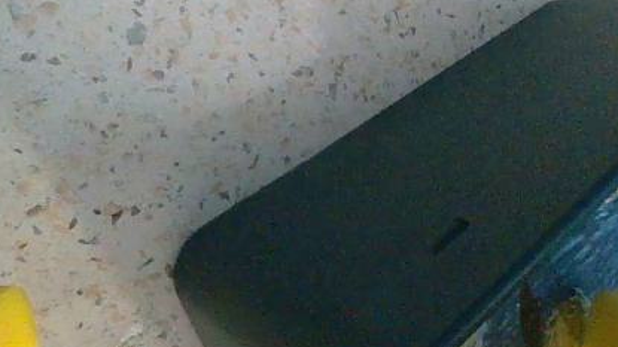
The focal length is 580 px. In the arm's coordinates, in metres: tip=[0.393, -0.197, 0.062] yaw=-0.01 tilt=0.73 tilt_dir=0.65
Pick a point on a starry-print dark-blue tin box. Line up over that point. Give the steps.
Starry-print dark-blue tin box: pixel (587, 155)
Going straight down, the gripper lands at: (305, 319)
Gap right in the picture ≈ 0.046 m
Gap up in the picture ≈ 0.025 m
Picture right, in the arm's axes = (cos(yaw), sin(yaw)) = (cos(-0.01), sin(-0.01)) = (1.000, -0.010)
Picture up, in the arm's axes = (-sin(yaw), cos(yaw)) = (0.010, 1.000)
Move = gap right * picture right + gap up * picture up = 0.046 * (1.000, -0.010) + 0.025 * (0.010, 1.000) = (0.046, 0.025) m
Target = tip + move = (0.393, -0.197) + (0.046, 0.025) = (0.439, -0.172) m
Length of the move = sqrt(0.046^2 + 0.025^2) = 0.052 m
Lined up before the move (within 0.02 m)? 0.052 >= 0.02, so no
